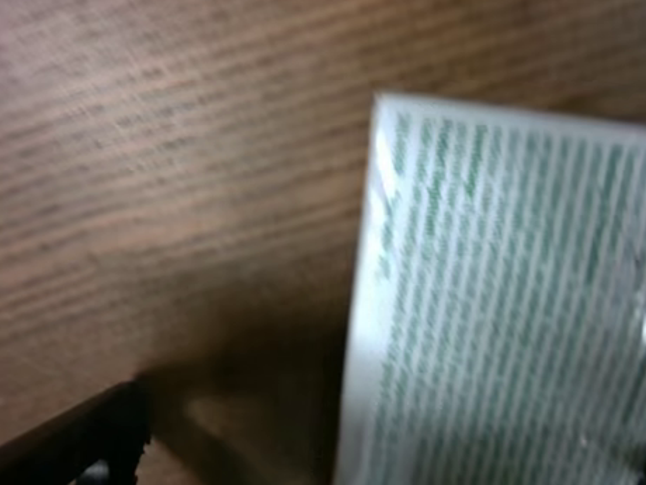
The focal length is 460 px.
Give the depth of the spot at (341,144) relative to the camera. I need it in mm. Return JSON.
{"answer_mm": 82}
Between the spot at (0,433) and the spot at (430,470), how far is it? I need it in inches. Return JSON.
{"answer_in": 3.9}
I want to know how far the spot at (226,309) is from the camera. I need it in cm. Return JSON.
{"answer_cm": 9.5}
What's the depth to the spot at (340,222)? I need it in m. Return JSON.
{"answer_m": 0.087}
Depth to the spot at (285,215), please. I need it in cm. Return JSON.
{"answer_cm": 8.8}
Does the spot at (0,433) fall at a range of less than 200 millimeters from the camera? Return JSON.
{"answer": true}
